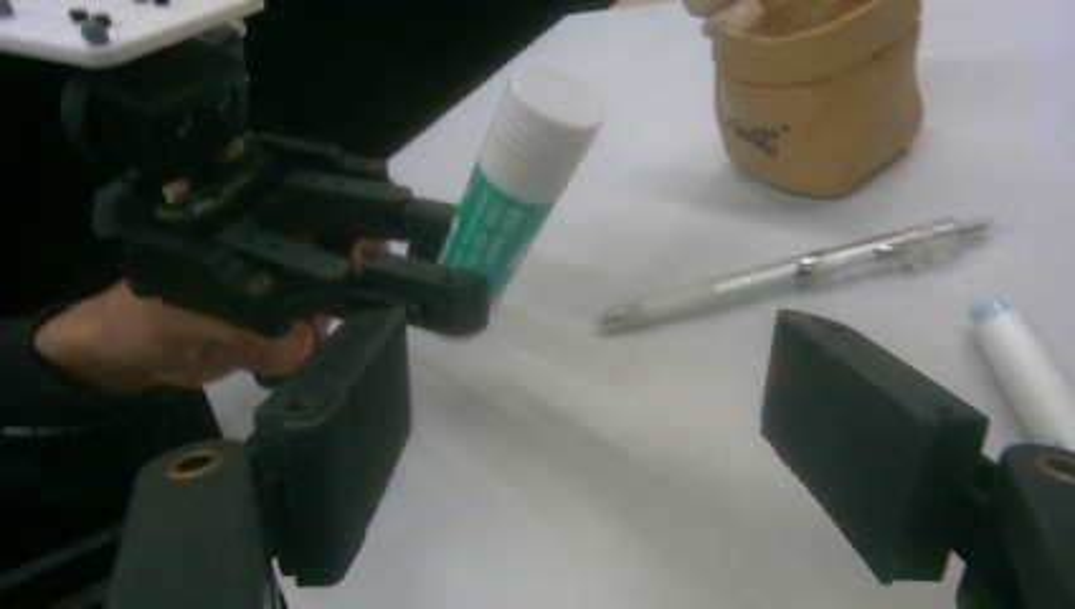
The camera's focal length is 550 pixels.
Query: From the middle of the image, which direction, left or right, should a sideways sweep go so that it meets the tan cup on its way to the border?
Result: right
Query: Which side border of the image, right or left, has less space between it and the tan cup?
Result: right
